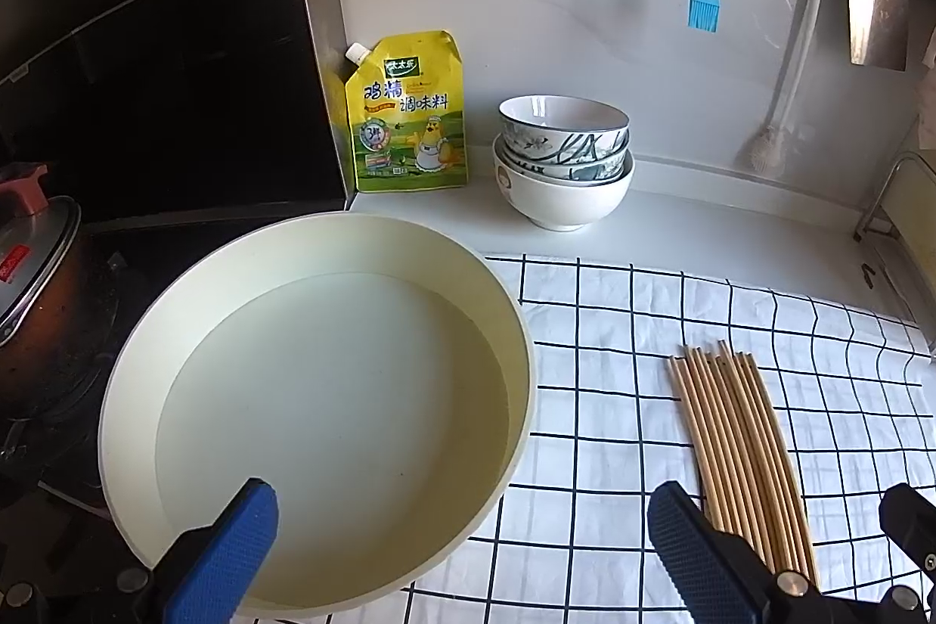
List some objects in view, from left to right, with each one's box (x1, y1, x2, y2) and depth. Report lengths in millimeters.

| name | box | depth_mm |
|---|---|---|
| yellow seasoning pouch | [346, 31, 467, 192] | 436 |
| white patterned bowl | [494, 137, 634, 231] | 390 |
| white patterned bowl | [495, 137, 628, 184] | 367 |
| white patterned bowl | [499, 95, 629, 166] | 336 |

